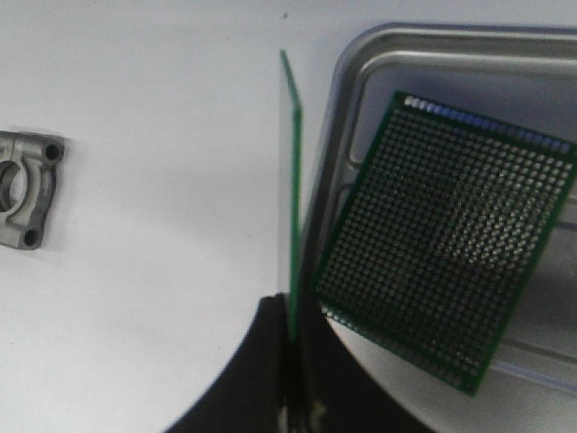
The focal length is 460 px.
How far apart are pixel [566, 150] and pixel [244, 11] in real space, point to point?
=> It comes to 13 cm.
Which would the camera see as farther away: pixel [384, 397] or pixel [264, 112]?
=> Pixel [264, 112].
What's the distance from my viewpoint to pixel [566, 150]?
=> 14 cm or so.
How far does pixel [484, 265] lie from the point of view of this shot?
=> It's 14 cm away.
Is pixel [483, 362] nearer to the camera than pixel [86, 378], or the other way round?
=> Pixel [483, 362] sits closer.
